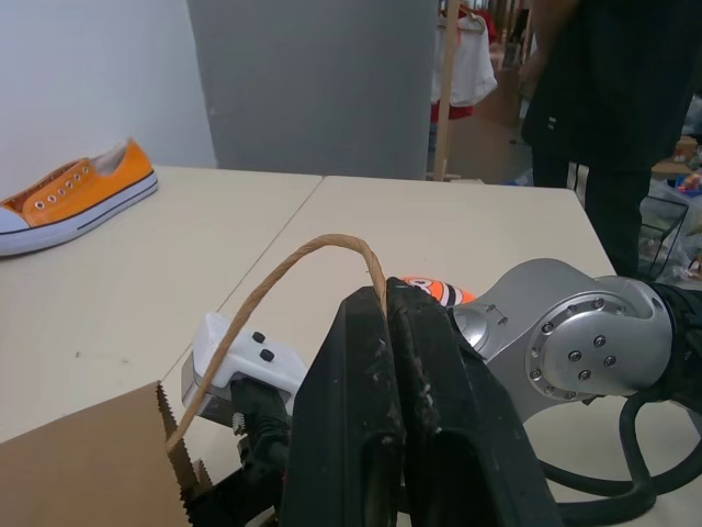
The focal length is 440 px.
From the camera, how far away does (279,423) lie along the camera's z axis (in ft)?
0.607

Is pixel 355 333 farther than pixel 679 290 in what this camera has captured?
No

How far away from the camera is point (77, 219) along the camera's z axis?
1.997 feet

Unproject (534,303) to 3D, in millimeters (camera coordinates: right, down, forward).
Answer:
(79, 16, 190)

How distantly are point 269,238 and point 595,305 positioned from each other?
450mm

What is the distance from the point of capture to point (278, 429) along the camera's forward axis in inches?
7.16

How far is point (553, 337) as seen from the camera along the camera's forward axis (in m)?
0.184

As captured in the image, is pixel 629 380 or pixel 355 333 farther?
pixel 629 380

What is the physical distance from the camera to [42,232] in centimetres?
56.9

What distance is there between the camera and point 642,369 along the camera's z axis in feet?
0.645

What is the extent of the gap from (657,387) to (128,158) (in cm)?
78.1

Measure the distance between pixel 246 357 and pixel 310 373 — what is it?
0.447 ft

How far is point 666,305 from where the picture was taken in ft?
0.655

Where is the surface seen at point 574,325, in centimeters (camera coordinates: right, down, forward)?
(9.3, 2.5, 18.2)

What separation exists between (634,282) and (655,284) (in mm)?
14

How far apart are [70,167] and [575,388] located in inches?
30.06

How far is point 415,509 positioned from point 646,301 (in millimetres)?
184

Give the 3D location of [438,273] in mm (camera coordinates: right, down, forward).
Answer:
(95, 9, 487)

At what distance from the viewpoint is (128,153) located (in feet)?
2.423

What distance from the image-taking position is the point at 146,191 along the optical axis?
720 mm
